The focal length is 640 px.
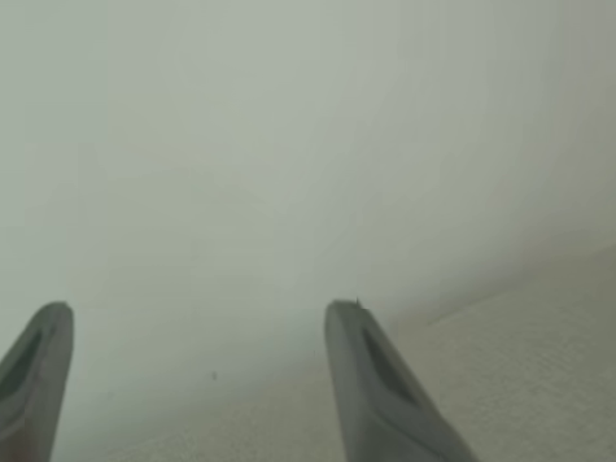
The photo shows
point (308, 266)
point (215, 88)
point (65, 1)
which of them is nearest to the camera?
point (65, 1)

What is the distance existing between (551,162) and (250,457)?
1.552ft

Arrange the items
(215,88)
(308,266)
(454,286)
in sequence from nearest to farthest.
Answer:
(215,88)
(308,266)
(454,286)

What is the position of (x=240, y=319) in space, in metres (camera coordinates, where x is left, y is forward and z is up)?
(0.055, 0.522, -0.074)

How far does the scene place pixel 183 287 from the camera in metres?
0.48

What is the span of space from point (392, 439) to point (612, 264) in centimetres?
52.1

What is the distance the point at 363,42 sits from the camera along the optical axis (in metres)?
0.50

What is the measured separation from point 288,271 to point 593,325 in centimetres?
22.2

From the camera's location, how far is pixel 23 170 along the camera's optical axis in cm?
38.2

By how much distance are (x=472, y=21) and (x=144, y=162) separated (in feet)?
0.98

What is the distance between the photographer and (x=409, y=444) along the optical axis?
8.4 cm

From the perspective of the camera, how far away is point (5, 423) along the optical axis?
7.5cm

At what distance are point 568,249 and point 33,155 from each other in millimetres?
586

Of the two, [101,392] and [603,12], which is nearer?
[101,392]

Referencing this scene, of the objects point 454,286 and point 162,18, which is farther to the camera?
point 454,286

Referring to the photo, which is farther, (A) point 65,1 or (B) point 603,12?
(B) point 603,12

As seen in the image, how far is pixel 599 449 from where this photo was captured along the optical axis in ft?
1.13

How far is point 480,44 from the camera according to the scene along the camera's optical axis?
0.57 m

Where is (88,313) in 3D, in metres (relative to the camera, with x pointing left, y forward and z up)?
(0.157, 0.438, -0.059)

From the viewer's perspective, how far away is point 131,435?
0.49 m

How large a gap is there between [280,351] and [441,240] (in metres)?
0.19

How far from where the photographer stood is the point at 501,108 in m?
0.61

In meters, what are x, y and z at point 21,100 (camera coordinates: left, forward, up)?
(0.172, 0.370, 0.080)
